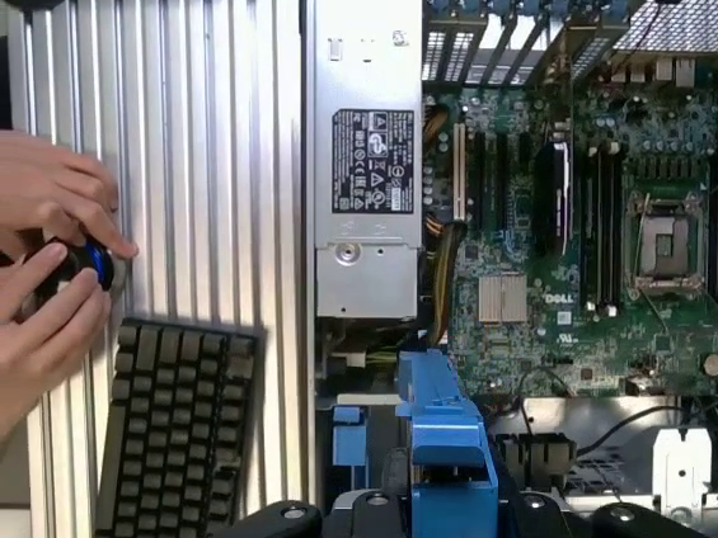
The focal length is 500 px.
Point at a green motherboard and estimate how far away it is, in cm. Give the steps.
Position in the image: (526, 320)
Endpoints: (587, 91), (591, 395)
Span in pixels = sqrt((591 - 587)**2 + (395 - 91)**2) = 304 px
Actual span ~ 28.6 cm
Depth = focal length * actual span / span in pixels = 500 * 28.6 / 304 = 47.0 cm
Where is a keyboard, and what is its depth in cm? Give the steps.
Position in the image: (182, 381)
Endpoints: (103, 459), (241, 477)
Span in pixels = sqrt((241 - 103)**2 + (477 - 459)**2) = 139 px
Actual span ~ 12.2 cm
Depth = focal length * actual span / span in pixels = 500 * 12.2 / 139 = 43.9 cm
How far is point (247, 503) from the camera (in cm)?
48.4
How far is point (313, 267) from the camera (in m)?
0.312
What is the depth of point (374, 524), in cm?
9.6
